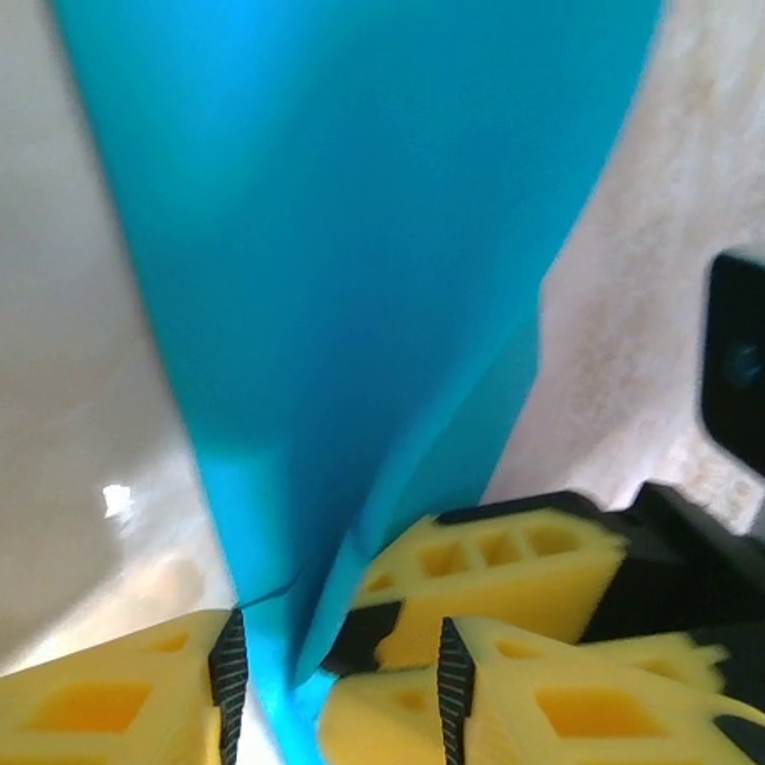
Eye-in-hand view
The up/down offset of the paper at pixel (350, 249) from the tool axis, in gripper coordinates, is 1.8 inches up.
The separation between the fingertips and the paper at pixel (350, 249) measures 2.5 inches.
